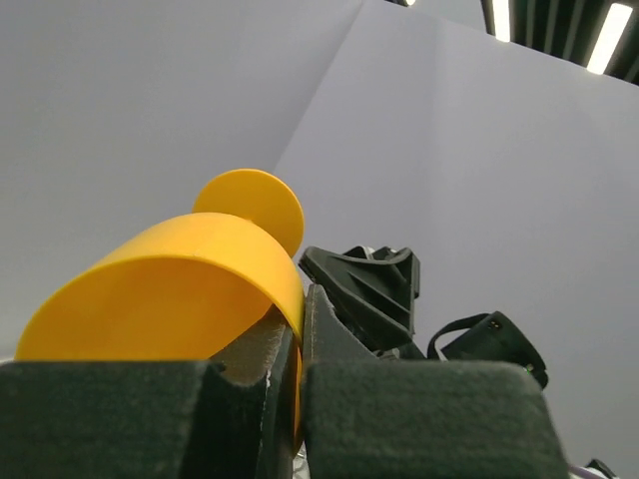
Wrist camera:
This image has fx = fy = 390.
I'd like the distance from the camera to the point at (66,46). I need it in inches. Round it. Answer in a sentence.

The point at (66,46) lies at roughly 20 inches from the camera.

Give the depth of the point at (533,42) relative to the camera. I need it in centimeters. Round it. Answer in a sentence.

The point at (533,42) lies at roughly 313 centimeters from the camera.

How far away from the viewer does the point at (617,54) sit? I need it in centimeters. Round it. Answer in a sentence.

The distance from the camera to the point at (617,54) is 275 centimeters.

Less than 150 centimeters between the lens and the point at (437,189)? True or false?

true

